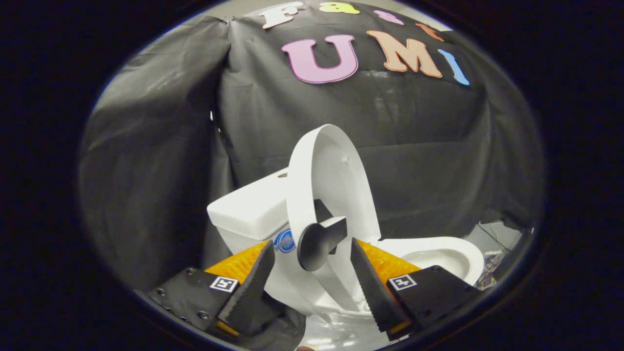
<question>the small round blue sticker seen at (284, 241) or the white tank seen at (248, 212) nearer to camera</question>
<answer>The white tank</answer>
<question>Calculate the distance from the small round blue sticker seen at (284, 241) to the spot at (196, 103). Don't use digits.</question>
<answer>Sixty centimetres</answer>
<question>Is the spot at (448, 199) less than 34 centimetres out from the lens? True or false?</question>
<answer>False</answer>
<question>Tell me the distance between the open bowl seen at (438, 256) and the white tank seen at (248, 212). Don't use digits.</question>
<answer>Fifty-two centimetres</answer>
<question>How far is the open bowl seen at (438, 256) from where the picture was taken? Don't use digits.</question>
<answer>Thirty-two centimetres</answer>
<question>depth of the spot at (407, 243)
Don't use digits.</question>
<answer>Thirty-nine centimetres</answer>
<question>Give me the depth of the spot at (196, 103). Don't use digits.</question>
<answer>Thirty-eight centimetres</answer>
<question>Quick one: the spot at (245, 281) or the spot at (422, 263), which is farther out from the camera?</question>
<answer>The spot at (422, 263)</answer>
